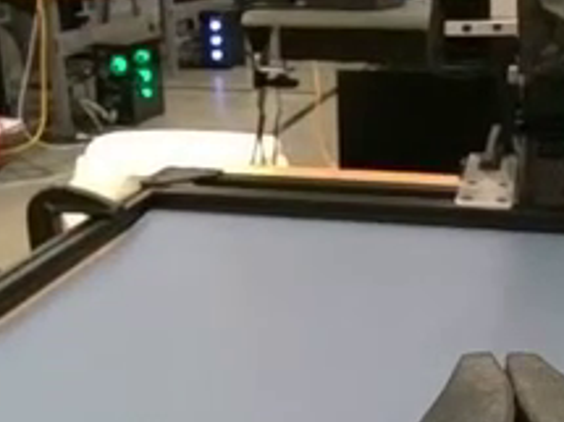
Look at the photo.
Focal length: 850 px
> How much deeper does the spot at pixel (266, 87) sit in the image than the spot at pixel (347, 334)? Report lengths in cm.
76.9 centimetres
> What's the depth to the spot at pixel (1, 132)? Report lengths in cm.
427.4 centimetres
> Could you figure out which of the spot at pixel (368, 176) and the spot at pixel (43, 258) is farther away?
The spot at pixel (368, 176)
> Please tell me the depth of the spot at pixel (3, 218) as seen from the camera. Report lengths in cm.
356.1 centimetres
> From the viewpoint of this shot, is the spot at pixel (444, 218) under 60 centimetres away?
Nope
